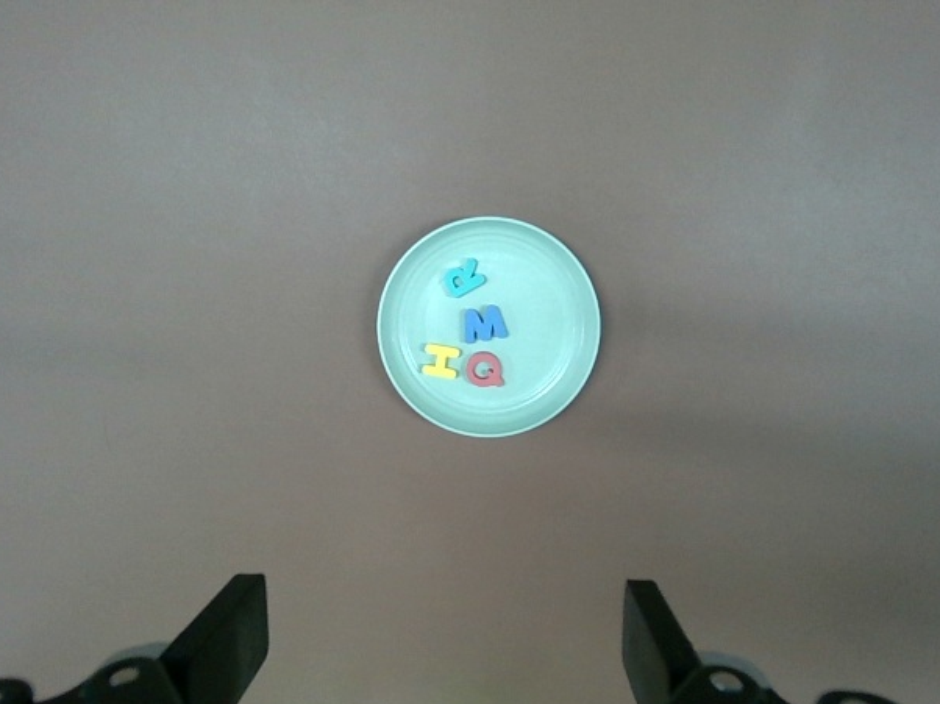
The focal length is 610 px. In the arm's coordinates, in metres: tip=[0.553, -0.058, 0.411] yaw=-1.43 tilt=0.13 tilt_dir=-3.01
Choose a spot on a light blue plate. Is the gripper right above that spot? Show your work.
Light blue plate: at (539, 288)
Where the gripper would land: (473, 354)
Offset right in the picture ~ 0.062 m
Offset up in the picture ~ 0.061 m
Picture right, in the arm's axes = (cos(yaw), sin(yaw)) = (cos(-1.43), sin(-1.43)) = (0.140, -0.990)
Picture up, in the arm's axes = (-sin(yaw), cos(yaw)) = (0.990, 0.140)
Move = offset right * picture right + offset up * picture up = 0.062 * (0.140, -0.990) + 0.061 * (0.990, 0.140) = (0.069, -0.053) m
New position = tip + move = (0.553, -0.058) + (0.069, -0.053) = (0.622, -0.111) m
Distance to move = sqrt(0.069**2 + (-0.053)**2) = 0.087 m
Lined up (within 0.02 m)? 0.087 >= 0.02, so no
